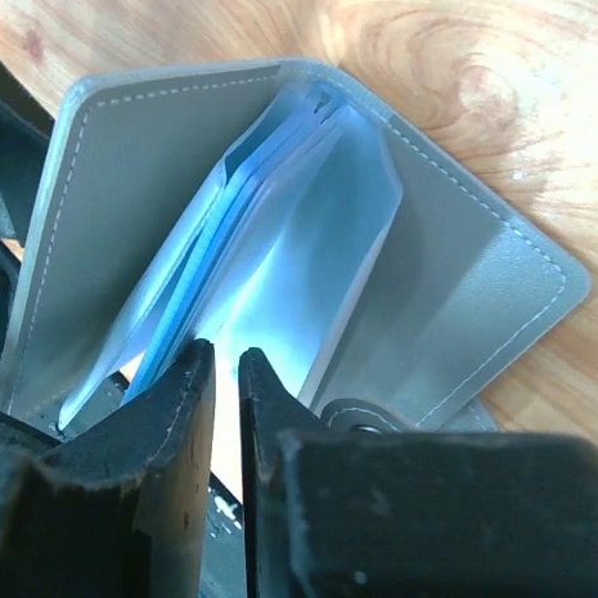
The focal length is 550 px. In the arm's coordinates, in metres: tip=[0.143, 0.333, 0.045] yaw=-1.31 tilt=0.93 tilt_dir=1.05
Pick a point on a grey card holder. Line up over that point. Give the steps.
Grey card holder: at (475, 283)
Where the gripper would land: (269, 335)
Error right in the picture ≈ 0.052 m
Error up in the picture ≈ 0.023 m
Picture right, in the arm's axes = (cos(yaw), sin(yaw)) = (cos(-1.31), sin(-1.31)) = (0.258, -0.966)
Picture up, in the arm's axes = (-sin(yaw), cos(yaw)) = (0.966, 0.258)
Move = error right · picture right + error up · picture up = 0.052 · (0.258, -0.966) + 0.023 · (0.966, 0.258) = (0.036, -0.044) m
Goal = tip + move = (0.143, 0.333) + (0.036, -0.044) = (0.179, 0.289) m
Distance to move = √(0.036² + (-0.044)²) = 0.057 m
Already lined up (within 0.02 m)? 0.057 ≥ 0.02, so no
